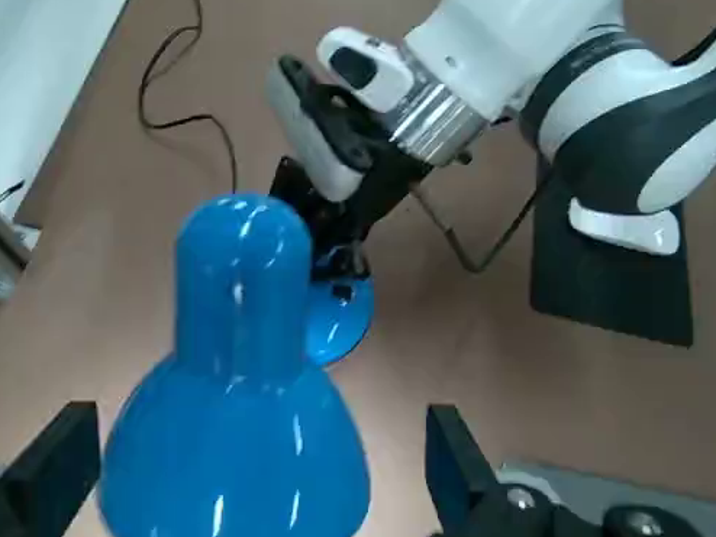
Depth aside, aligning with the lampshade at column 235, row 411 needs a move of 0.3 inches left and 0.2 inches up.
